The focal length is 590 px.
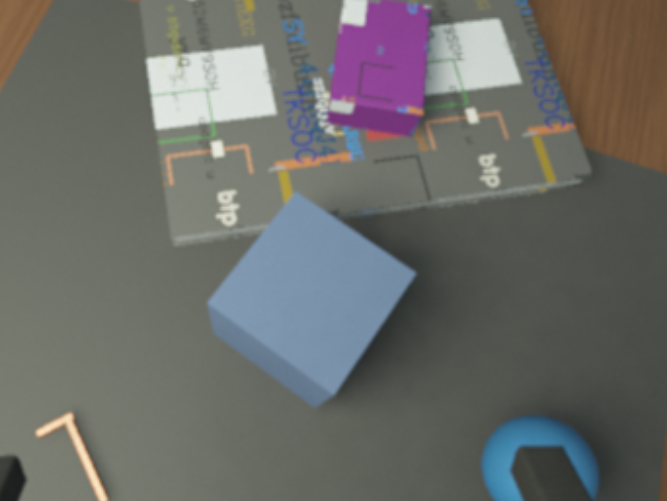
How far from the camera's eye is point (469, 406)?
272 mm

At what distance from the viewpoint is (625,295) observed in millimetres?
303

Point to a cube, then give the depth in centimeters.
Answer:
(307, 299), 21.9 centimeters

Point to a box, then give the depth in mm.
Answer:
[379, 65], 288 mm

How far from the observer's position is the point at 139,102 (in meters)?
0.298

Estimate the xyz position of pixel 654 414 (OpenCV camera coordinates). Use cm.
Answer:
(14.4, 7.5, 28.4)

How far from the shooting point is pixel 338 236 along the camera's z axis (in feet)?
0.751

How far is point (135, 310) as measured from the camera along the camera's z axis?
0.263m

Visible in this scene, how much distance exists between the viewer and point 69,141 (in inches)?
11.23

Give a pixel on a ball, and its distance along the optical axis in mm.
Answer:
[531,435], 235 mm

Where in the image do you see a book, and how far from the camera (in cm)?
(274,94), 30.0 cm

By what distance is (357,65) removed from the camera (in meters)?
0.286

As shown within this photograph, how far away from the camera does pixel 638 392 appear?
28.7cm

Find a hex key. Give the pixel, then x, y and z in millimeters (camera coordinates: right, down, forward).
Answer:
(80, 449), at (-107, 84, 236)
